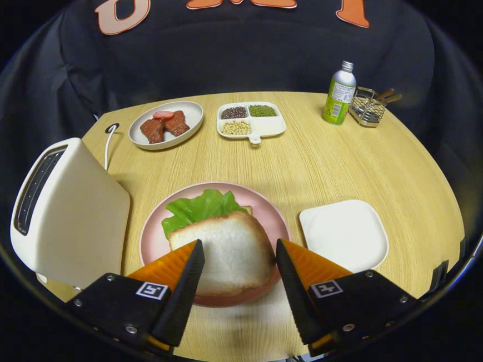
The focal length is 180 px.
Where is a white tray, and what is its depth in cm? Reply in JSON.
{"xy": [268, 126], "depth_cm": 42.1}
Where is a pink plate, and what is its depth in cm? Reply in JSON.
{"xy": [154, 249], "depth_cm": 21.0}
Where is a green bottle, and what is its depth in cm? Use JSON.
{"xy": [342, 88], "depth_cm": 34.9}
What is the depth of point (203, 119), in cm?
48.0
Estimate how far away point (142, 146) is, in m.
0.38
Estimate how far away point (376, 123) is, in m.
0.42
